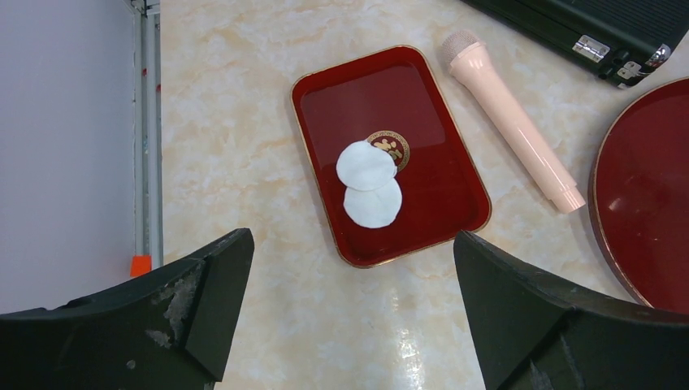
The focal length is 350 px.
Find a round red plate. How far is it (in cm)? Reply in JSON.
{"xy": [639, 178], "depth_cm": 37.4}
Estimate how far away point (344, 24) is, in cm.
46.2
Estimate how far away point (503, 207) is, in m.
0.380
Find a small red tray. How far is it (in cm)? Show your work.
Position in the image: (369, 99)
Edges: (316, 178), (457, 132)
Span in pixels = √((457 − 316)² + (178 − 132)²) = 148 px
True span ≈ 16.8 cm
Depth = focal length × true span / span in pixels = 350 × 16.8 / 148 = 39.7 cm
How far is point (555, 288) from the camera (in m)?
0.085
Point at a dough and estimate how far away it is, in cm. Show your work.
Position in the image: (365, 166)
Edges: (345, 148), (382, 185)
Span in pixels = √((382 − 345)² + (185 − 148)²) = 52 px
True span ≈ 6.1 cm
Depth = focal length × true span / span in pixels = 350 × 6.1 / 52 = 41.1 cm
